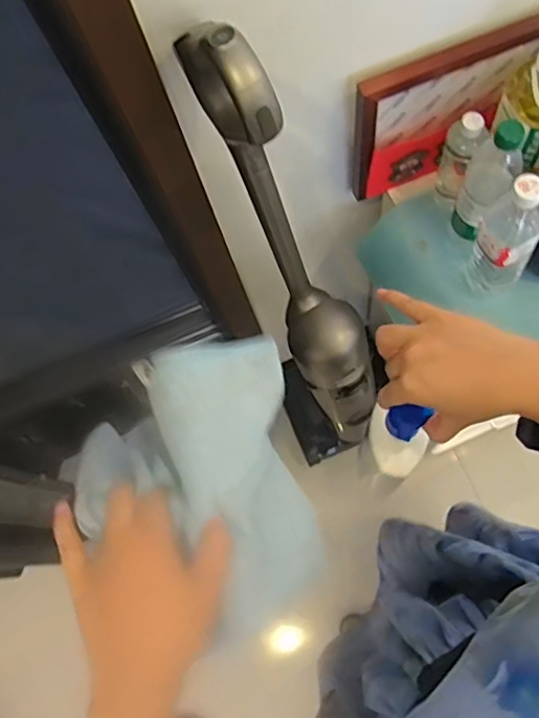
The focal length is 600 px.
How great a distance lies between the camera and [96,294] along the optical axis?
155.6 centimetres

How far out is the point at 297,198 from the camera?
91.5 centimetres

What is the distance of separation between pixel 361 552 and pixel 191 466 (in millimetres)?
1166

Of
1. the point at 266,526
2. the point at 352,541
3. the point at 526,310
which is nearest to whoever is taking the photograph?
the point at 266,526

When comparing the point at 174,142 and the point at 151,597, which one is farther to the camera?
the point at 174,142

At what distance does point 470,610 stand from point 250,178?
0.46m

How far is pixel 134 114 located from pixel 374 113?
281mm

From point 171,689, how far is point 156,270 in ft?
4.20

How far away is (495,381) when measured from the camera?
39.6 centimetres

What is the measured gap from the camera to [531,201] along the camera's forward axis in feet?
2.02

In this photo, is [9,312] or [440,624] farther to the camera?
[9,312]

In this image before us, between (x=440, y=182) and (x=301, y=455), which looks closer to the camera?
(x=440, y=182)

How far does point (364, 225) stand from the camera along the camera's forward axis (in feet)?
3.24

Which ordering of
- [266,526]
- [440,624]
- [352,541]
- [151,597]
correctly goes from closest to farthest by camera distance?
[151,597], [266,526], [440,624], [352,541]

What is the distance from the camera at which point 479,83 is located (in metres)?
0.75

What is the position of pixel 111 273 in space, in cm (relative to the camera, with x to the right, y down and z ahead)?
(-39.5, -21.9, 156.8)

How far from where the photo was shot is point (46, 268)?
155.2 centimetres

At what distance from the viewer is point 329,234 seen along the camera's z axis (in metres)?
0.99

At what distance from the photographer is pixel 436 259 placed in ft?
2.79

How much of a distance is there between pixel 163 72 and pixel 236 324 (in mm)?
646

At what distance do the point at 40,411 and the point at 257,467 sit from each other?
4.126 ft

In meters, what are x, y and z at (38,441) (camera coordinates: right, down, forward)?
(-0.562, 0.199, 1.538)

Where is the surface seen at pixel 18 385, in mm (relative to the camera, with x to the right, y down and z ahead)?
(-616, 64, 1555)
